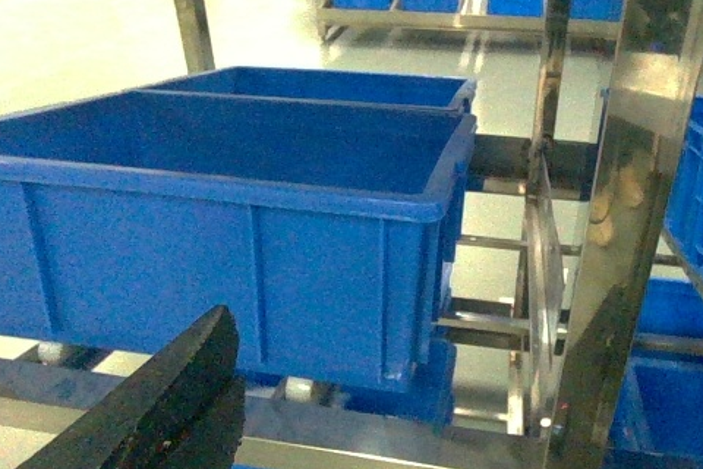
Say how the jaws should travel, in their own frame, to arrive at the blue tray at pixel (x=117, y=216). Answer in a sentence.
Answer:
Shift 248 mm to the left, 175 mm down and 308 mm forward.
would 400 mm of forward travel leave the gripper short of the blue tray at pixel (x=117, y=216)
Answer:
no
